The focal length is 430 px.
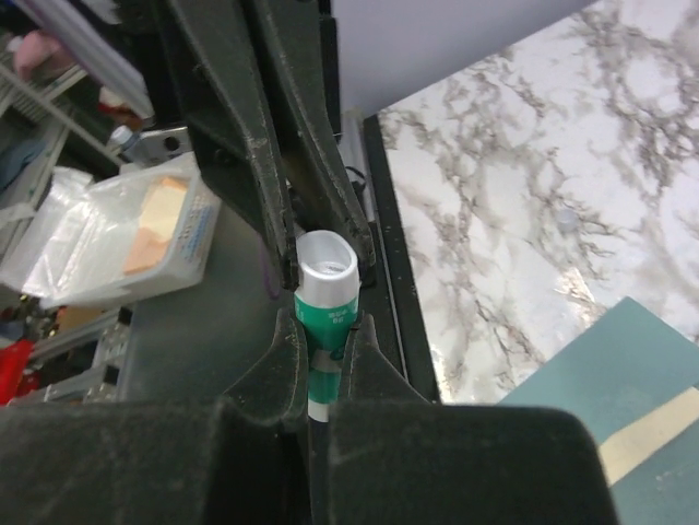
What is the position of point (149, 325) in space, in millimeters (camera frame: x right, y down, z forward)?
(-366, 109, 768)

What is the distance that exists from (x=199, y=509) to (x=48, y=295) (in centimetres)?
94.4

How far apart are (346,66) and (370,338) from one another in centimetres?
70.8

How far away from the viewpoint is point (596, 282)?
0.443m

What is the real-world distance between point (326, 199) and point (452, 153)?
1.821 feet

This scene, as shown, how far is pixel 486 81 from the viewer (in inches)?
26.42

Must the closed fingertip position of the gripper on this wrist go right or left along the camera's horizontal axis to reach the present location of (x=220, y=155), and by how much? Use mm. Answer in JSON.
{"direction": "left", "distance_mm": 43}

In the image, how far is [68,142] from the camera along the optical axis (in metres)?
2.389

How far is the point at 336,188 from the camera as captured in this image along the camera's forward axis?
11.6cm

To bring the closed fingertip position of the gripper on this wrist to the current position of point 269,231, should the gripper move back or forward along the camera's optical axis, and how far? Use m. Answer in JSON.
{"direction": "back", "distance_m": 0.031}

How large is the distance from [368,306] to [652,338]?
31.0 cm

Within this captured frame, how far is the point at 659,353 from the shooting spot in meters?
0.386

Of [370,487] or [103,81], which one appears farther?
[103,81]

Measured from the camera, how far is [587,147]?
529mm

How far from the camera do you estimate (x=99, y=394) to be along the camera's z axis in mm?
714

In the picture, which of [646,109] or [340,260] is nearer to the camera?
[340,260]

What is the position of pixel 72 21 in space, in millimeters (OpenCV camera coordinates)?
(-398, -346, 603)

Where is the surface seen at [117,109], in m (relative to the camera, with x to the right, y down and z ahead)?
(-1.195, -0.786, 2.158)

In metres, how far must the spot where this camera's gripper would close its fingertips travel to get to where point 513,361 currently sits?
0.350

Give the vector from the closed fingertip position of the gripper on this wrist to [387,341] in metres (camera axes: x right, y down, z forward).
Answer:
(0.049, 0.074, 0.376)

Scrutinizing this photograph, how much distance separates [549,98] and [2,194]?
269.2 centimetres

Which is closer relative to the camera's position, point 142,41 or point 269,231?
point 269,231

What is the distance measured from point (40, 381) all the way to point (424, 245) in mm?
814

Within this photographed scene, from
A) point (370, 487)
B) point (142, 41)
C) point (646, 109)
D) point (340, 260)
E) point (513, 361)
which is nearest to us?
point (370, 487)

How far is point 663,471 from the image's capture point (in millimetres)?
343

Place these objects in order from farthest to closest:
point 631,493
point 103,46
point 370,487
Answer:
point 103,46
point 631,493
point 370,487

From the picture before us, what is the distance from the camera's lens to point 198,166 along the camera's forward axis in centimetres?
16.3
